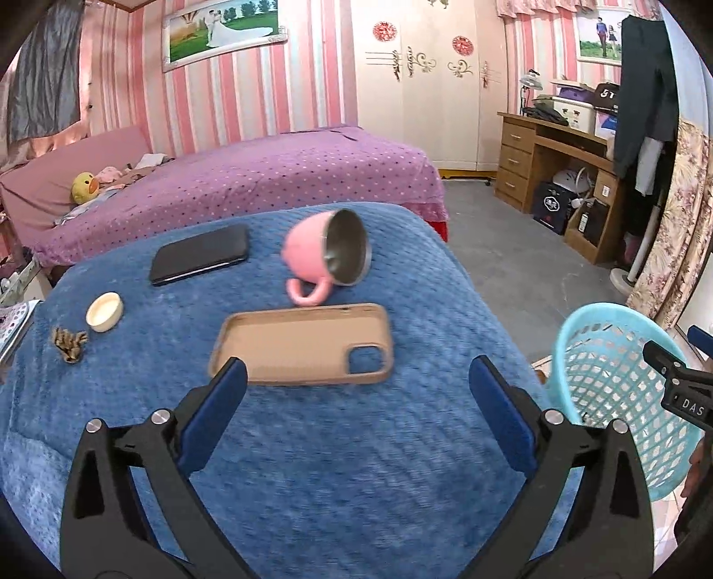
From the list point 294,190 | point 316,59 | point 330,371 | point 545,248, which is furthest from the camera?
point 316,59

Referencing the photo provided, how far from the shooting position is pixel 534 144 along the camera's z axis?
1.432 meters

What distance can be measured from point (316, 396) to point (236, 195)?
87.5 cm

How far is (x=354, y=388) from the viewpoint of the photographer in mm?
189

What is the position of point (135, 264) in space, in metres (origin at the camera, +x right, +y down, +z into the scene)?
(-0.354, -0.031, 0.337)

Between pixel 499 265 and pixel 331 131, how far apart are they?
1521mm

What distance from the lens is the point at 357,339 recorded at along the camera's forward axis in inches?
8.72

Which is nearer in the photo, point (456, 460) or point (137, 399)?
point (456, 460)

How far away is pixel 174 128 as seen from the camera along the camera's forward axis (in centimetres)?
207.0

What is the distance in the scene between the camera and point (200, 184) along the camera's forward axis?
869mm

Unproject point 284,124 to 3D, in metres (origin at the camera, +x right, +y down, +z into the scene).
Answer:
(-0.725, -1.603, 2.393)

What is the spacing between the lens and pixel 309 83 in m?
2.192

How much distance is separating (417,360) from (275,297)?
0.513ft

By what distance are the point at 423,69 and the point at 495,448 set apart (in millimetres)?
2598

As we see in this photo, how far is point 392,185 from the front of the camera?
0.957 meters

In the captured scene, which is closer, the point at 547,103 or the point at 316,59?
the point at 547,103

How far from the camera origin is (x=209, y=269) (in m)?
0.319
